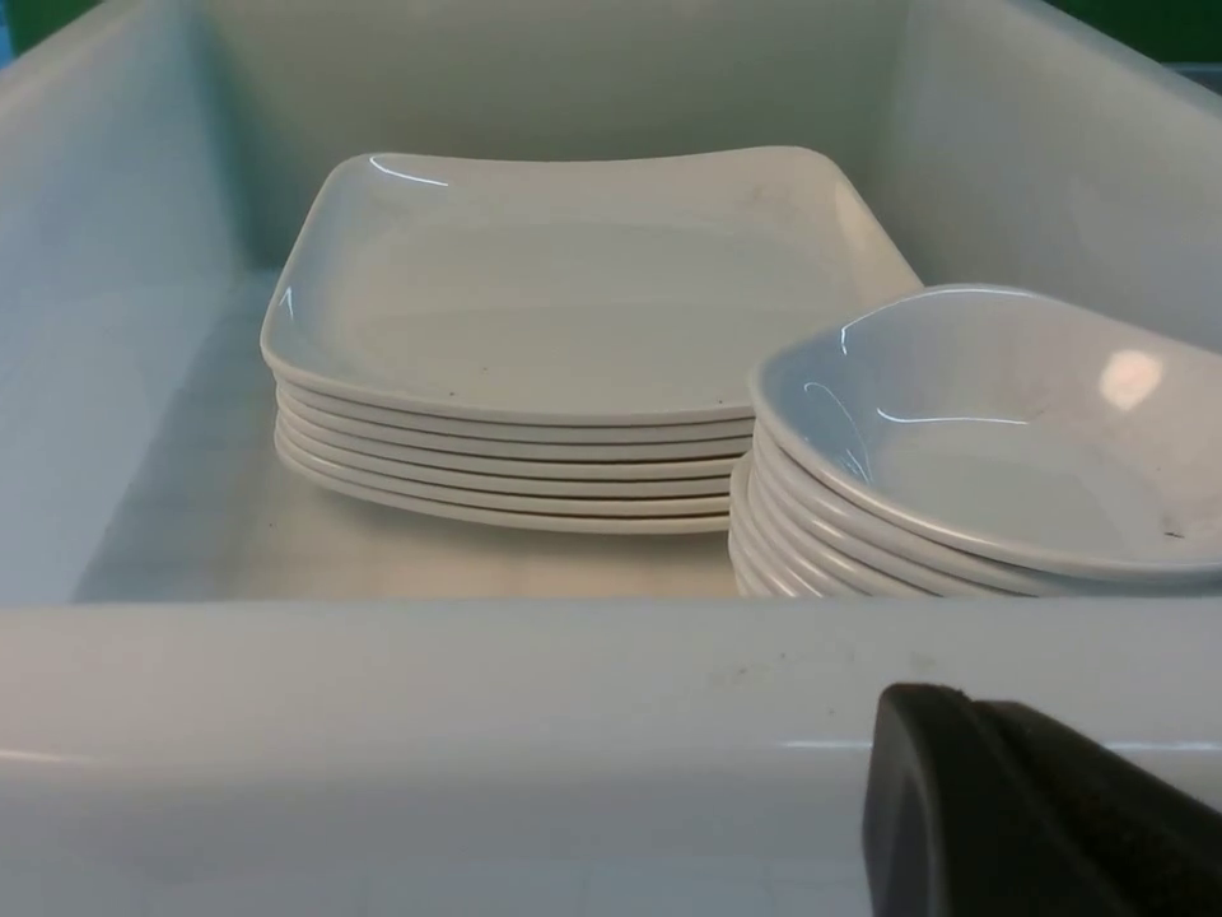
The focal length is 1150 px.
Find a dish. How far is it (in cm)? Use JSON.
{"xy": [657, 265], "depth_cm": 49.8}
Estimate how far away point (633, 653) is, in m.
0.14
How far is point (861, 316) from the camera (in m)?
0.32
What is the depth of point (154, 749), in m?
0.14
